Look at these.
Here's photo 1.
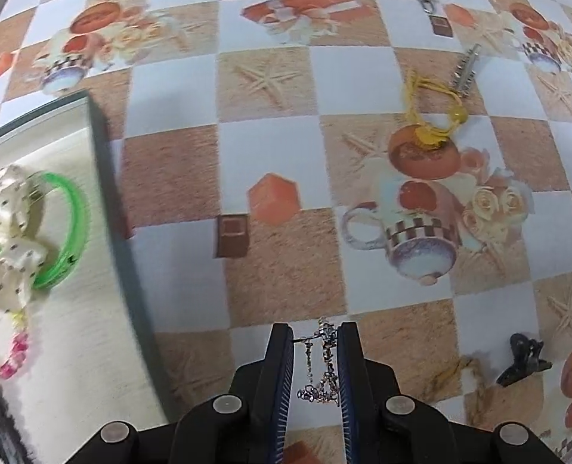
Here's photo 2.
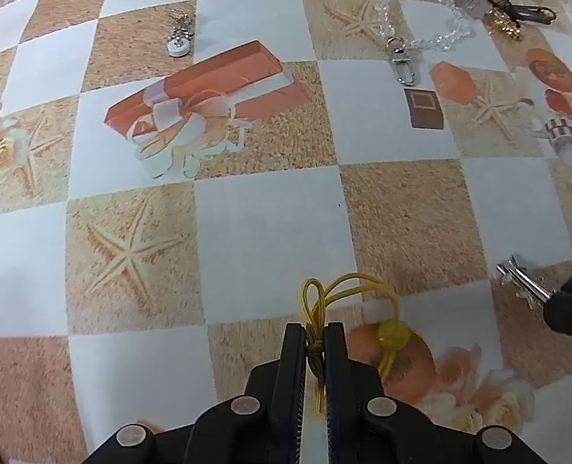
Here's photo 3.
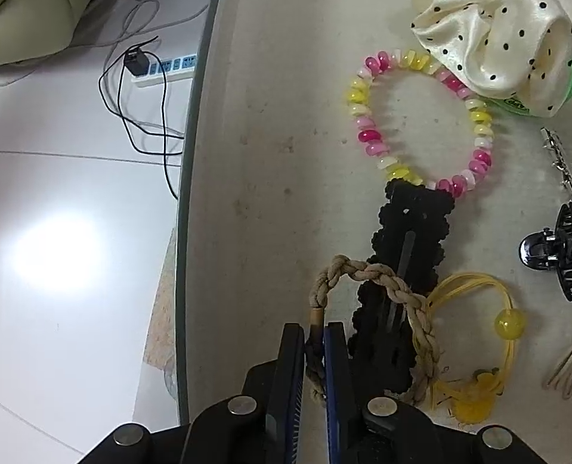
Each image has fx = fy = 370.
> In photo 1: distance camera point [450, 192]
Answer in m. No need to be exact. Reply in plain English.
0.22 m from the camera.
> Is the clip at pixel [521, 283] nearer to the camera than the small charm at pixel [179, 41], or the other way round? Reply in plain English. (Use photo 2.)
That would be the clip.
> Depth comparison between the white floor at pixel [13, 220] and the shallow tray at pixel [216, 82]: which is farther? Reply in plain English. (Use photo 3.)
The farther one is the white floor.
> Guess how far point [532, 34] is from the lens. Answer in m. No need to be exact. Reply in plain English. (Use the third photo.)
About 0.09 m.
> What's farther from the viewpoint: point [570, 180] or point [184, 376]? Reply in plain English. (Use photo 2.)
Point [570, 180] sits farther back.
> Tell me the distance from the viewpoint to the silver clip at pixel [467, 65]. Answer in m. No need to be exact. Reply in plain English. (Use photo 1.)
The depth is 0.25 m.
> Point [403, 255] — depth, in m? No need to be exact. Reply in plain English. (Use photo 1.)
Its depth is about 0.21 m.
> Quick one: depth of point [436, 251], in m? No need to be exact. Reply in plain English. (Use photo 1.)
Roughly 0.21 m.
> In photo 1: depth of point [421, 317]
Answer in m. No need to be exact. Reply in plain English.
Maybe 0.20 m.
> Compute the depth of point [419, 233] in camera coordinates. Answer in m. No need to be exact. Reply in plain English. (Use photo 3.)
Point [419, 233] sits about 0.13 m away.
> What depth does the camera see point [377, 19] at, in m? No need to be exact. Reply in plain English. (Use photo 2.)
0.20 m from the camera.
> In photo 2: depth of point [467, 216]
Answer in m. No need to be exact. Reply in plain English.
Looks like 0.17 m.
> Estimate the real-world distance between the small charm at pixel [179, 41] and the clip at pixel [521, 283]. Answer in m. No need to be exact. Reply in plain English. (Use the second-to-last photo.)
They're about 0.22 m apart.
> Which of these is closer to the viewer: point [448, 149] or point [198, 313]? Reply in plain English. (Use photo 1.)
The nearer one is point [198, 313].
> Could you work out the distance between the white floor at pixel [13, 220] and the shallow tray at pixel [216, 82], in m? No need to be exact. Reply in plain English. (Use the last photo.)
My estimate is 1.01 m.
